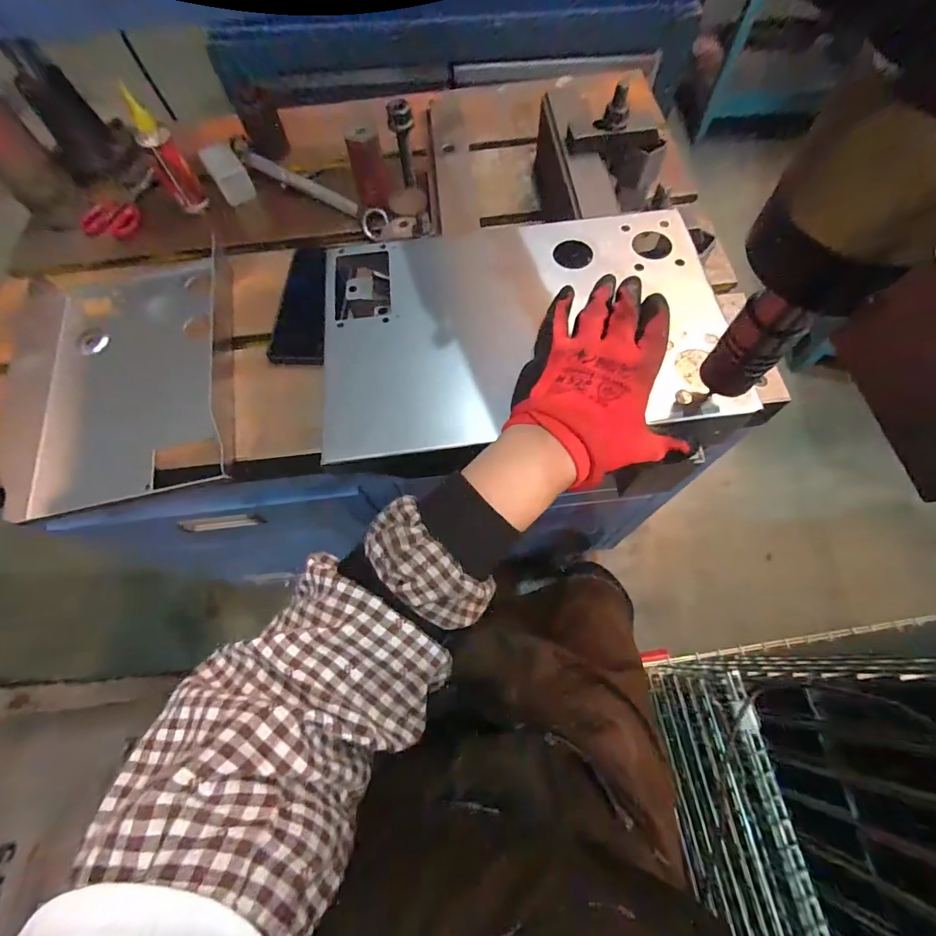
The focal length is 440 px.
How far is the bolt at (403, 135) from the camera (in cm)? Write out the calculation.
Opposite edges: (396, 98), (411, 188)
True span: about 9.9 cm
Span in pixels = sqrt((411 - 396)^2 + (188 - 98)^2) = 91 px
Distance from the camera = focal length * true span / span in pixels = 440 * 9.9 / 91 = 47.9 cm
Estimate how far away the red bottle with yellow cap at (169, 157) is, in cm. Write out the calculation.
Opposite edges: (118, 85), (200, 214)
True span: about 19.2 cm
Span in pixels = sqrt((200 - 118)^2 + (214 - 85)^2) = 153 px
Distance from the camera = focal length * true span / span in pixels = 440 * 19.2 / 153 = 55.2 cm
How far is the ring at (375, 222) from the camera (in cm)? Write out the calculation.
Opposite edges: (375, 207), (375, 241)
True span: about 4.3 cm
Span in pixels = 241 - 207 = 34 px
Distance from the camera = focal length * true span / span in pixels = 440 * 4.3 / 34 = 55.6 cm
